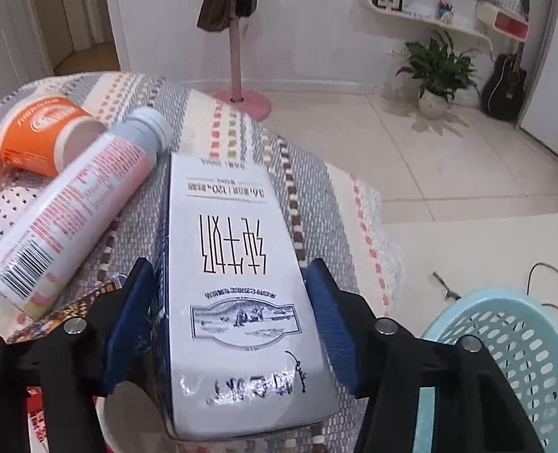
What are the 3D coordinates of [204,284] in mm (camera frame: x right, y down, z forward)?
(-26, 21, 106)

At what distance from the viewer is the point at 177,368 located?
8.2 cm

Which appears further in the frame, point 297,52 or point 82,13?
point 82,13

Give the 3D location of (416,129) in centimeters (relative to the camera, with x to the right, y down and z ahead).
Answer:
(81.2, -52.9, 160.5)

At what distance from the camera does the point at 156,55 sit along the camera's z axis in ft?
4.844

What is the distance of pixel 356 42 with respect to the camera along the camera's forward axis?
1525 mm

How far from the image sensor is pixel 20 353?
5.6cm

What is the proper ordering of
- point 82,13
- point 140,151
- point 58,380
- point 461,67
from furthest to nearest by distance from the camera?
1. point 82,13
2. point 461,67
3. point 140,151
4. point 58,380

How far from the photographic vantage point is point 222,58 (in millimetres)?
1537

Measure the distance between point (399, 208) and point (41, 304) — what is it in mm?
1282

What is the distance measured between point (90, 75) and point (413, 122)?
5.701ft

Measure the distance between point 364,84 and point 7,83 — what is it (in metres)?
2.283

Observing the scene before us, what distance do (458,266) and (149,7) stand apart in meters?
1.763

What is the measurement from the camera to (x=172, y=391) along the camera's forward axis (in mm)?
76

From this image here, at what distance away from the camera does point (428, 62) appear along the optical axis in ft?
4.701

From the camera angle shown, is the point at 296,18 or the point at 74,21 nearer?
the point at 296,18

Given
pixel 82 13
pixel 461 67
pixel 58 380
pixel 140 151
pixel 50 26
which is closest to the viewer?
pixel 58 380

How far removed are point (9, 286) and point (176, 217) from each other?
0.327 feet

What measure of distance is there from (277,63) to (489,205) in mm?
1397

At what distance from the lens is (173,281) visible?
0.103 m

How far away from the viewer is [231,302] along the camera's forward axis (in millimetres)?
104

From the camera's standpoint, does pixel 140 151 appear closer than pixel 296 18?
Yes

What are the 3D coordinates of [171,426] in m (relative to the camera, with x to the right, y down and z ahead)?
(-0.027, 0.057, 0.070)
